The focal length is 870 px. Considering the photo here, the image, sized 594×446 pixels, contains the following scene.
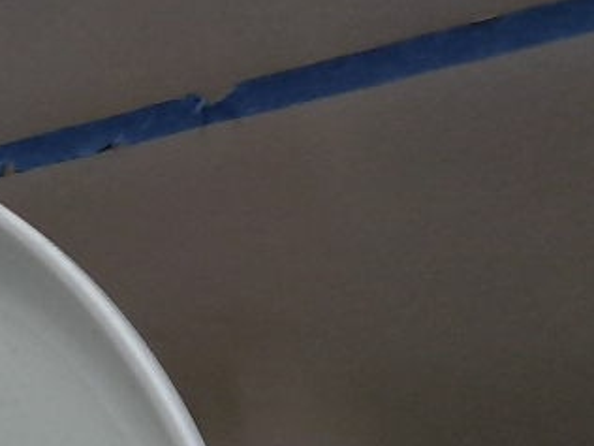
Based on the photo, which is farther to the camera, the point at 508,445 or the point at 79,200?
the point at 79,200

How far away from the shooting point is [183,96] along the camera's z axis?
24.8 centimetres

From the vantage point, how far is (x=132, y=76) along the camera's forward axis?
251 millimetres

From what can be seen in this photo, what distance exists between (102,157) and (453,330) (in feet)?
0.363

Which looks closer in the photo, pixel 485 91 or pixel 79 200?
pixel 485 91

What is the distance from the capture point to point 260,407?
244 mm

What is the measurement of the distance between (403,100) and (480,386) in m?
0.077

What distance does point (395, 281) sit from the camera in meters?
0.236

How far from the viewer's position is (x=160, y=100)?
249 mm

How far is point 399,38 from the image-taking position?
9.26 inches

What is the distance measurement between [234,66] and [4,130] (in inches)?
2.96

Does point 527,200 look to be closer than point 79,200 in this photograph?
Yes

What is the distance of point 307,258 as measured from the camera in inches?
9.49

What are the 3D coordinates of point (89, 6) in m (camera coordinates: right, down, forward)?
(-0.062, -0.064, 0.254)

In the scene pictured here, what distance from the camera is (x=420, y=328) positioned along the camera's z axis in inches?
9.25

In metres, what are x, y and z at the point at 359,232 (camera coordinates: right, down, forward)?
(0.017, 0.003, 0.238)

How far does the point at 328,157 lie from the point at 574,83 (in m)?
0.063

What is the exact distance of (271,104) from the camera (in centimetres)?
24.3

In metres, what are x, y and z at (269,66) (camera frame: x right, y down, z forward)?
(-0.008, -0.043, 0.243)

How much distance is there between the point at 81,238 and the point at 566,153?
13.5 centimetres
